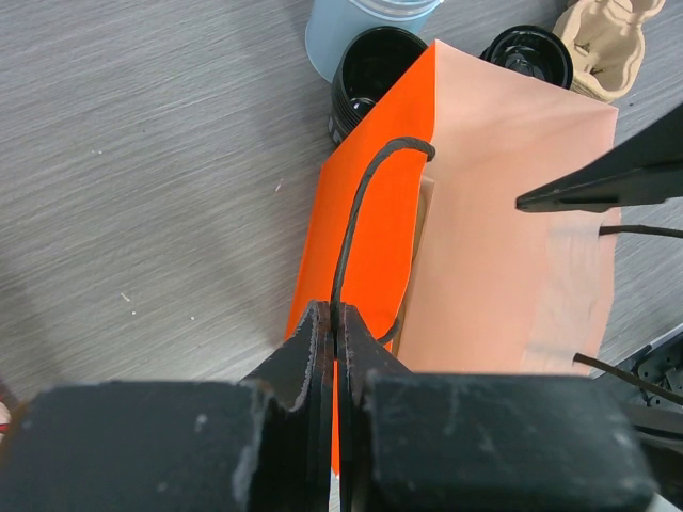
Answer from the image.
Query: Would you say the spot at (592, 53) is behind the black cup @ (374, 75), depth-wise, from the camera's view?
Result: Yes
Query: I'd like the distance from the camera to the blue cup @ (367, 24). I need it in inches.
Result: 14.1
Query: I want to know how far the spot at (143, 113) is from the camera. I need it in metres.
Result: 0.419
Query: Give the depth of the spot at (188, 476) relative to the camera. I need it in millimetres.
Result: 30
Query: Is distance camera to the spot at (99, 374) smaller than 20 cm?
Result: No
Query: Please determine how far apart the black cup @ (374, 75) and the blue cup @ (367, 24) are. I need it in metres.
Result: 0.046
